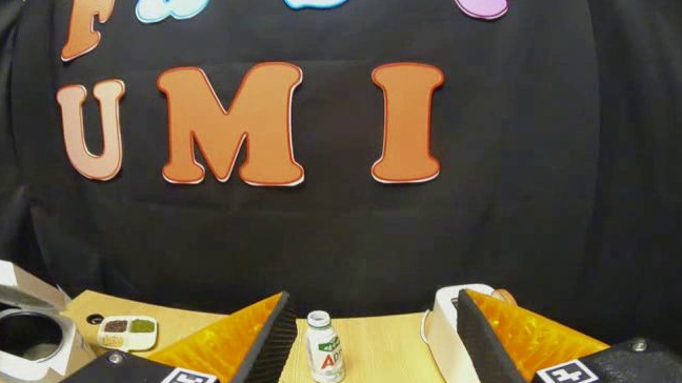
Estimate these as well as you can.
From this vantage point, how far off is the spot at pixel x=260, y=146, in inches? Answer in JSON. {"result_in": 29.6}
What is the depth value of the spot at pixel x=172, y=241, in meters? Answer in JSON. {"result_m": 0.838}
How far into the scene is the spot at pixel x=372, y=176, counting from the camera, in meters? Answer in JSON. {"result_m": 0.767}
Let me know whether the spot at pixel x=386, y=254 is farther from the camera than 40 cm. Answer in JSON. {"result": true}
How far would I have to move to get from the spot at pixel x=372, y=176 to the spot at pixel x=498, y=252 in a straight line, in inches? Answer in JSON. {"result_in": 16.2}
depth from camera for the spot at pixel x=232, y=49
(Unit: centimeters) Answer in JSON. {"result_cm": 69.3}
